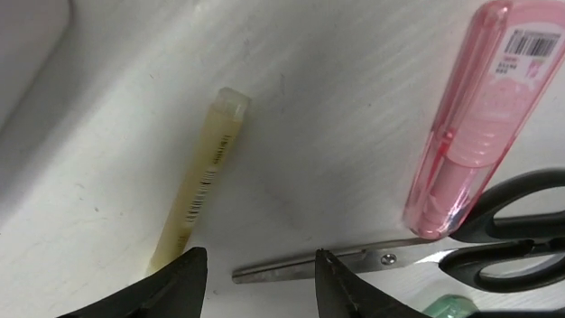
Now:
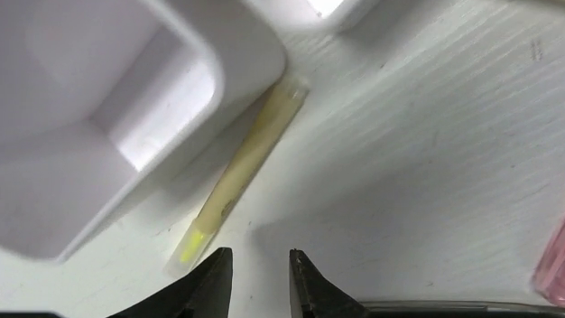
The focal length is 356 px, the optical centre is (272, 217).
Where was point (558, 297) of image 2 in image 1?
[426, 230]
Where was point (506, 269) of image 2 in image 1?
[380, 211]
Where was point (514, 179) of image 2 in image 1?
[374, 121]
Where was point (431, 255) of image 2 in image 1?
[308, 210]
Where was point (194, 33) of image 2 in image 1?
out of view
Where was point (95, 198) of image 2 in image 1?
out of view
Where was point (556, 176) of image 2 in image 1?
[411, 113]
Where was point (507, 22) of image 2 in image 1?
out of view
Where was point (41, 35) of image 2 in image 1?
out of view
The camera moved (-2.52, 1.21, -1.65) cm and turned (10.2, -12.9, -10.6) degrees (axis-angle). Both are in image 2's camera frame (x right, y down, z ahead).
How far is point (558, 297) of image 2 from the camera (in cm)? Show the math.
In image 1: (426, 230)
Lens distortion: small
Corrected for the turn = (426, 230) rotated by (-10.2, 12.9, 10.6) degrees = (528, 343)
Disparity in y = 343 − 297 = 46 px
Pixels from centre = 343 − 217 = 126 px
Depth = (focal length × move down − pixels from centre × move ahead) / disparity = (356 × 1.21 − 126 × (-1.65)) / 46 = (430.76 − (-207.9)) / 46 = 638.66 / 46 = 13.9 cm
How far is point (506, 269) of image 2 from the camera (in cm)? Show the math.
In image 1: (380, 211)
Lens distortion: small
Corrected for the turn = (380, 211) rotated by (-10.2, 12.9, 10.6) degrees = (471, 308)
Disparity in y = 308 − 269 = 39 px
Pixels from centre = 308 − 217 = 91 px
Depth = (focal length × move down − pixels from centre × move ahead) / disparity = (356 × 1.21 − 91 × (-1.65)) / 39 = (430.76 − (-150.15)) / 39 = 580.91 / 39 = 14.9 cm
